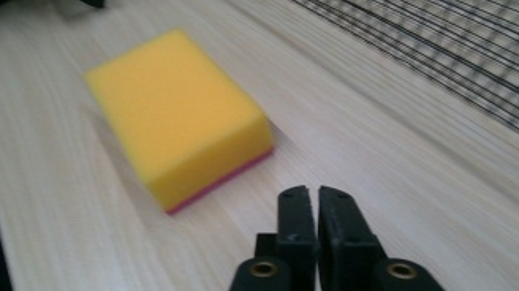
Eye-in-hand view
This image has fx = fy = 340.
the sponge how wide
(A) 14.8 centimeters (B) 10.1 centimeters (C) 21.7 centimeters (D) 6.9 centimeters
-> D
